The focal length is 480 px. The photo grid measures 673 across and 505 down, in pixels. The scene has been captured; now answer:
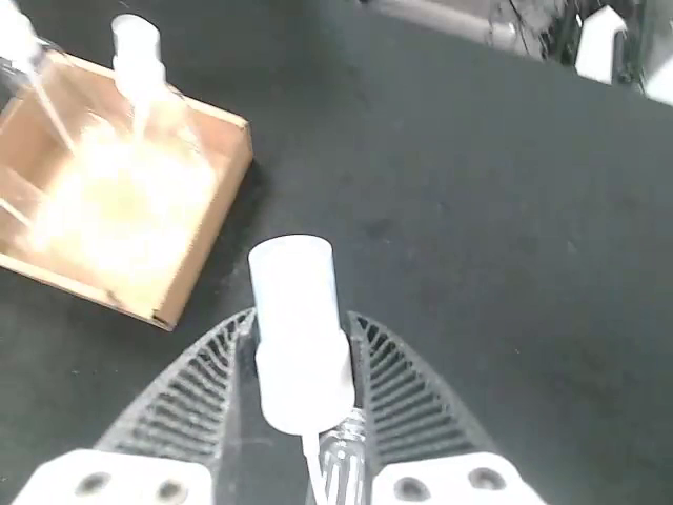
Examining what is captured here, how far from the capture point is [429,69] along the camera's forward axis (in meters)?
0.404

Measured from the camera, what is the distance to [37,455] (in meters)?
0.312

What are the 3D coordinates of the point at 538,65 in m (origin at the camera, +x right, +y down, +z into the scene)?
(0.178, -0.155, 0.408)

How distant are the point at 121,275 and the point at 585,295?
34.1cm

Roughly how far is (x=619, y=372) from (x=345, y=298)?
0.201 meters

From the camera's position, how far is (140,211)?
0.365 metres

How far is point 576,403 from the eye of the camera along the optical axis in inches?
13.03

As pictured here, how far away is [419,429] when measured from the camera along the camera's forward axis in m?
0.089

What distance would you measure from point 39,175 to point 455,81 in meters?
0.343

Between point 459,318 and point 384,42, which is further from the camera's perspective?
point 384,42

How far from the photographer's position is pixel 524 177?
37.8 centimetres

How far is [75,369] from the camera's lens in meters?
0.329

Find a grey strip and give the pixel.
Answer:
(452, 14)

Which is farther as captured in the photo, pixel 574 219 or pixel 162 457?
pixel 574 219

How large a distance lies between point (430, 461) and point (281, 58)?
0.381 meters

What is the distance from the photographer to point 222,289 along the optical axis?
0.345 meters

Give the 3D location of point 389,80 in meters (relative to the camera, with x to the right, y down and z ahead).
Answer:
(0.050, -0.140, 0.400)

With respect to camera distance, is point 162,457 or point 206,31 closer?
point 162,457
